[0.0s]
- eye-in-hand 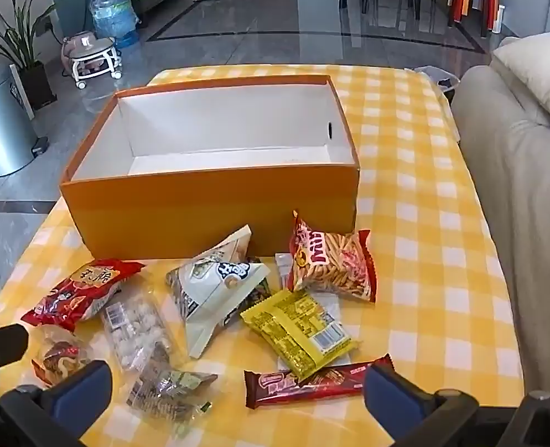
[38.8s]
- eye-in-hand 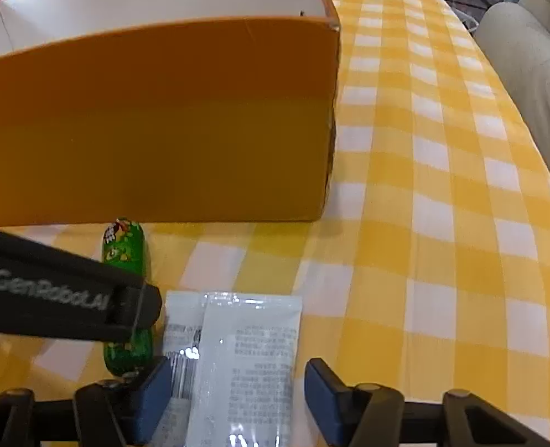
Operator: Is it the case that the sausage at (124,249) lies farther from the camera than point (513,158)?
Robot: No.
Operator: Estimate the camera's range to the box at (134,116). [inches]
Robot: 6.9
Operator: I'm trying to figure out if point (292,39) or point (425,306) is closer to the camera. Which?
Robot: point (292,39)
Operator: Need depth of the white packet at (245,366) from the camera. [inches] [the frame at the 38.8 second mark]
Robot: 6.4
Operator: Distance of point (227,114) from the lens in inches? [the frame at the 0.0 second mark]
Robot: 21.9
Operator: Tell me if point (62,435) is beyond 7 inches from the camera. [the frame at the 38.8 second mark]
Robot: No.
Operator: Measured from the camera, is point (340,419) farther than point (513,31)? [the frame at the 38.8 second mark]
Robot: No.
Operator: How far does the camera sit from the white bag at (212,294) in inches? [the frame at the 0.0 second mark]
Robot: 13.6
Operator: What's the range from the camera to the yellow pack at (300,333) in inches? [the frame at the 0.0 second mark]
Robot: 13.5
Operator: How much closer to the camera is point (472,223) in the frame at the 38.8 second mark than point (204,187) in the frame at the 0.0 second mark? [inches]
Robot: 5.9
